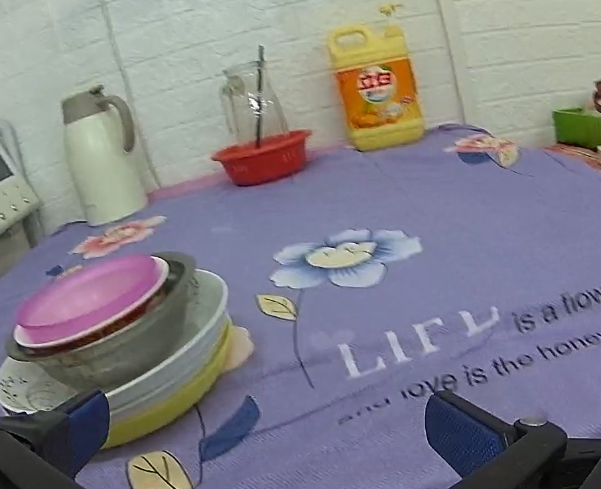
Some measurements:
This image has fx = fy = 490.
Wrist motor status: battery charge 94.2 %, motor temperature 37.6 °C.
**Need to know if the steel bowl at (131, 347) is further from the camera than the white thermos jug at (101, 157). Write 1 for yes and 0 for no.**
0

**The spot at (113, 138) is how far from the camera in centimeters?**
85.8 centimetres

**How much is the distance from the purple flowered tablecloth at (436, 210) to the yellow detergent bottle at (376, 88) in centimeters?**
42.7 centimetres

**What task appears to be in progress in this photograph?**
Possibly stacking or unstacking bowls

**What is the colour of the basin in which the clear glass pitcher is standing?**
Red

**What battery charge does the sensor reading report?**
94.2 %

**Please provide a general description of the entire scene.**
A table covered with a purple floral cloth stands against a white brick-pattern wall. A stack of bowls and dishes sits at the left, while a pale jug with a handle, a clear pitcher in a red basin, and a yellow bottle with an orange label stand towards the back. Two dark gripper fingers with blue pads are visible at the bottom of the view.

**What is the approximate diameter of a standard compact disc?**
A standard compact disc is approximately 12 centimetres in diameter.

**Camera distance of the purple flowered tablecloth at (436, 210) in centimeters?**
50.5 centimetres

